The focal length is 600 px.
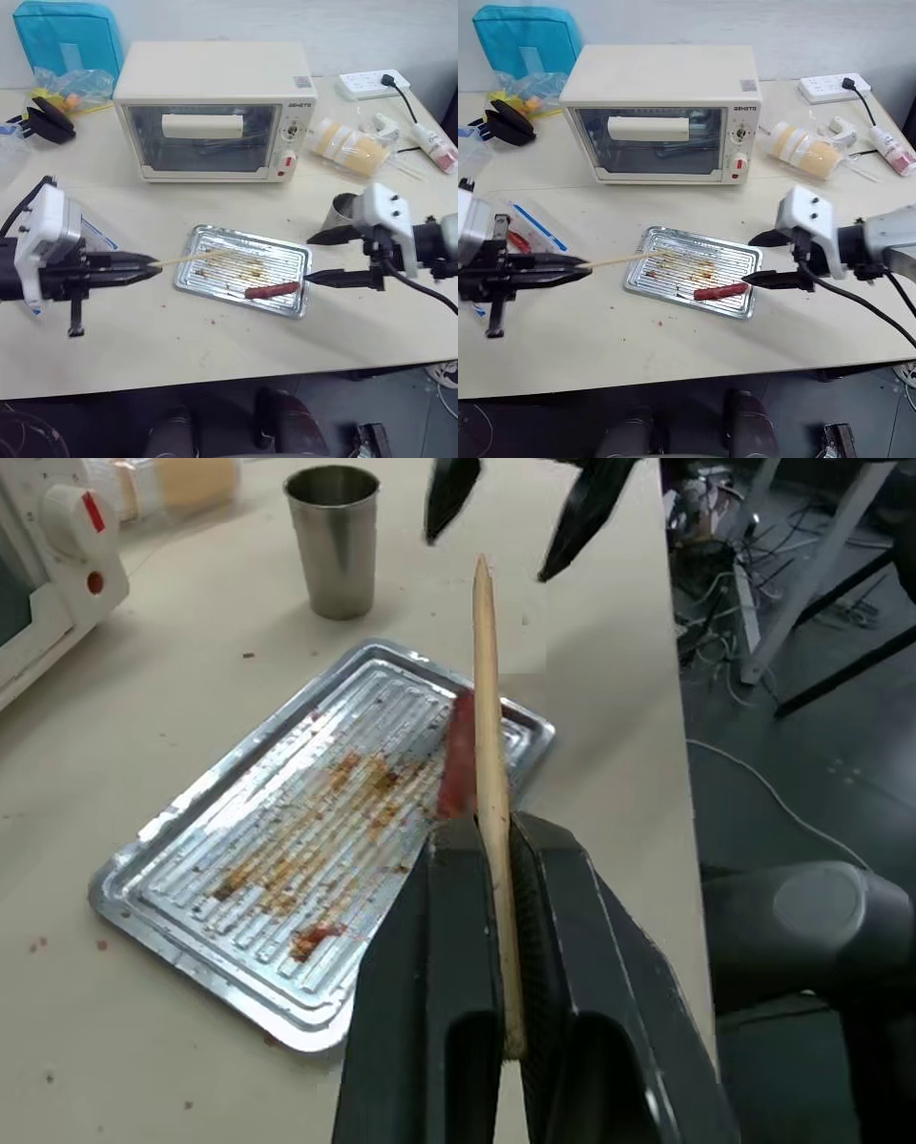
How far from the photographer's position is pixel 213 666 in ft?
1.199

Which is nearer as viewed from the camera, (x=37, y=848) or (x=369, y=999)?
(x=369, y=999)

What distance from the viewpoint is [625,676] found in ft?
1.210

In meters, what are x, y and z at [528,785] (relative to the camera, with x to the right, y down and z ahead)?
(0.036, -0.009, 0.307)

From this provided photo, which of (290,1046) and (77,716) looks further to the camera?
(77,716)

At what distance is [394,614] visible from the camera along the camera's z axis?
40.9 cm

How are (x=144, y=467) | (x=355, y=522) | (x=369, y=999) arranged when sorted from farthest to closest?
(x=144, y=467) → (x=355, y=522) → (x=369, y=999)

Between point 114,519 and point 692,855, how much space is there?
35.1 centimetres

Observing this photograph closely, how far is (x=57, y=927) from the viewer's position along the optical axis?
250mm

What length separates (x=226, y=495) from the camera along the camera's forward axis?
47.4 centimetres

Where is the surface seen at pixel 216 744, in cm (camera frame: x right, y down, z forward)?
(-13.2, -3.1, 32.3)

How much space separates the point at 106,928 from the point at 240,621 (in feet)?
0.751

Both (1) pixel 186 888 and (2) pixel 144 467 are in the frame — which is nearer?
(1) pixel 186 888

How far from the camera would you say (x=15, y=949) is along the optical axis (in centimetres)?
24.4

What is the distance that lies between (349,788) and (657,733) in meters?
0.173

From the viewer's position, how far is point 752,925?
419mm

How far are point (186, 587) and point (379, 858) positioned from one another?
27.7 cm

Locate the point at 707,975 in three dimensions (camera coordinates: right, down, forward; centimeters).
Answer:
(10.1, 7.2, 24.4)

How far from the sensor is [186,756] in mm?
317

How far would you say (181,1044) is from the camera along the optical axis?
22.1 cm

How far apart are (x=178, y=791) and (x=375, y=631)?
0.170m

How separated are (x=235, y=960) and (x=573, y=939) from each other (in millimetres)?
209

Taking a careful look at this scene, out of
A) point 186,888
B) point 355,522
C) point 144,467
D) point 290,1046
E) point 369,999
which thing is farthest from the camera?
point 144,467
